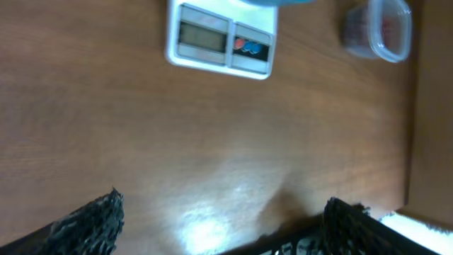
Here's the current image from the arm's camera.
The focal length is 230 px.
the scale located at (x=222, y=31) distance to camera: 27.7 cm
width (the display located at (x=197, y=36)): 2.2 cm
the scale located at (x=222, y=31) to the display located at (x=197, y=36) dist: 3.6 cm
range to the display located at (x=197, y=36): 26.0 cm
